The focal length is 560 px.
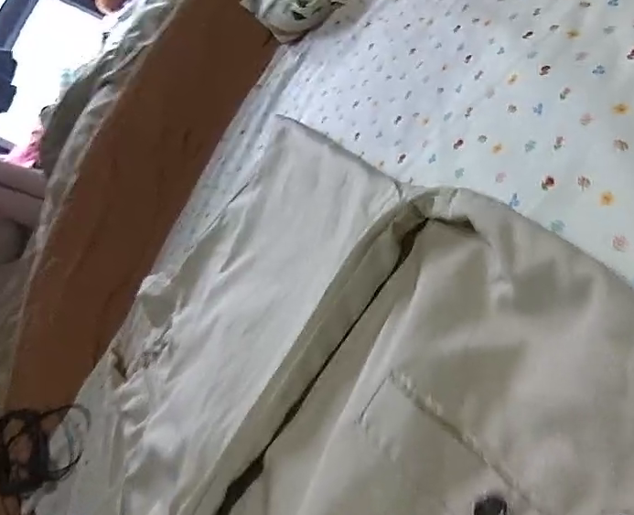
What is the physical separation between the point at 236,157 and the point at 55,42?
6.632ft

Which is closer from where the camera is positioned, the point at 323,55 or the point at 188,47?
the point at 323,55

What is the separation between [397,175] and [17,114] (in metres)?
2.268

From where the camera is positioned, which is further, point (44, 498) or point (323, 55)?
point (44, 498)

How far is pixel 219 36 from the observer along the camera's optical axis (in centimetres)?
83.4

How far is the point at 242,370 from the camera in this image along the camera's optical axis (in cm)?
41.3

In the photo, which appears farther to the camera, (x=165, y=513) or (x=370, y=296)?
(x=165, y=513)

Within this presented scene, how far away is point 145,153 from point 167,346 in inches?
14.46

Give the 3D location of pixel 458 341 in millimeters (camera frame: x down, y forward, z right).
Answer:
(35, 234, 61)

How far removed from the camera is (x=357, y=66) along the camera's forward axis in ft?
1.655

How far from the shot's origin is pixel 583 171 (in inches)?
9.04

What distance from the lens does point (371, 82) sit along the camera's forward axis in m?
0.462

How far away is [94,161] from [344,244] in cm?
63.9

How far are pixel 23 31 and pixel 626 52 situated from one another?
8.387 ft

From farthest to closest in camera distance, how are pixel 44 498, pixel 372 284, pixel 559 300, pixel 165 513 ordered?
pixel 44 498
pixel 165 513
pixel 372 284
pixel 559 300

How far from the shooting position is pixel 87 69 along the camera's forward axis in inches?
44.53

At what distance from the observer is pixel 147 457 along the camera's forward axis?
1.645ft

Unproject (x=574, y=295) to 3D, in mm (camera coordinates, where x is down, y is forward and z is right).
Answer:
(11, 187, 92)

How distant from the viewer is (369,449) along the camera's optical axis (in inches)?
9.42

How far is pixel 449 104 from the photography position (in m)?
0.351

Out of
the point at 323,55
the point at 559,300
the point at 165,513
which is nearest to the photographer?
the point at 559,300

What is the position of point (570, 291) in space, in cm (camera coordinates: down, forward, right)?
(1.0, 18.8, 9.1)

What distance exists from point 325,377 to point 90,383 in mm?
648
